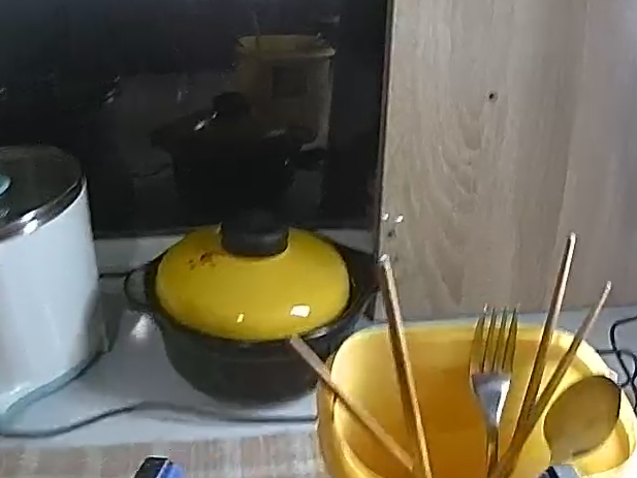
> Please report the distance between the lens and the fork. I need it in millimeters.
326 millimeters
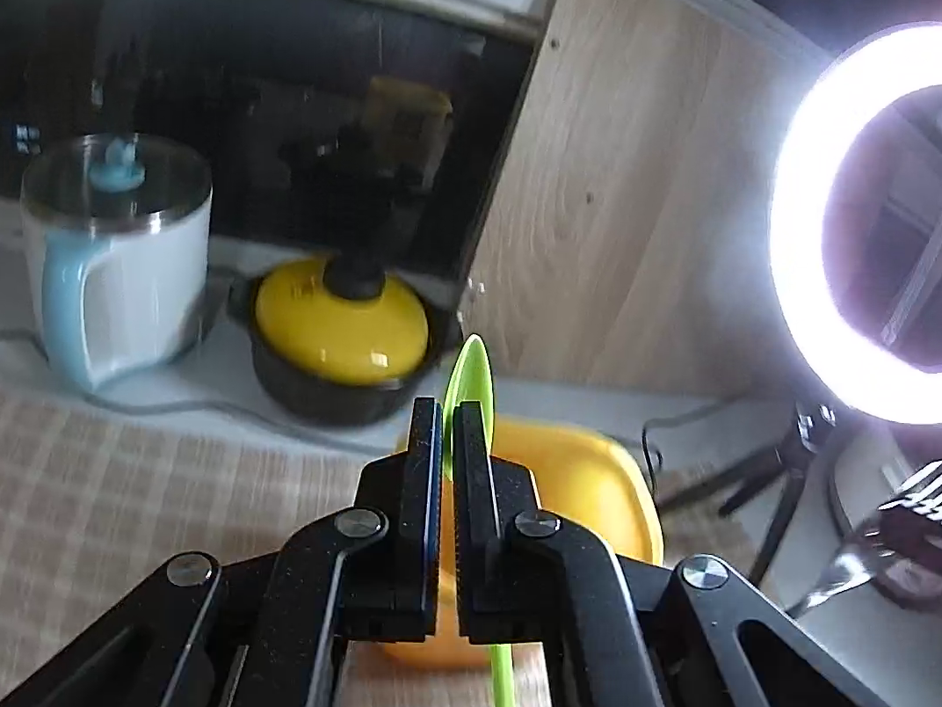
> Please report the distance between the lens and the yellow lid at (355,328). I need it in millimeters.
399 millimeters
